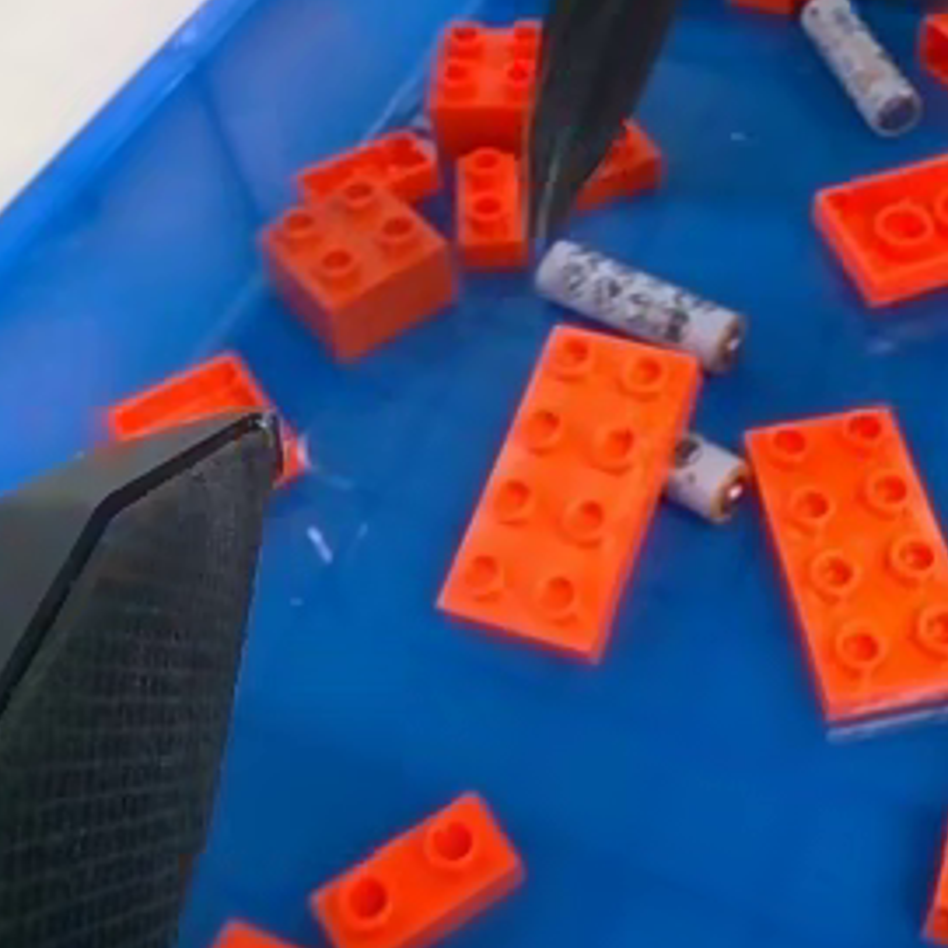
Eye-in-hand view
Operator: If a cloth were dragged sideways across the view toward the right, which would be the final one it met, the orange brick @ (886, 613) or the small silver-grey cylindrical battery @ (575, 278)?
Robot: the orange brick
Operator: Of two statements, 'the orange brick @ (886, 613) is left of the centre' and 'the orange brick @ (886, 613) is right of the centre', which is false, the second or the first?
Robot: the first
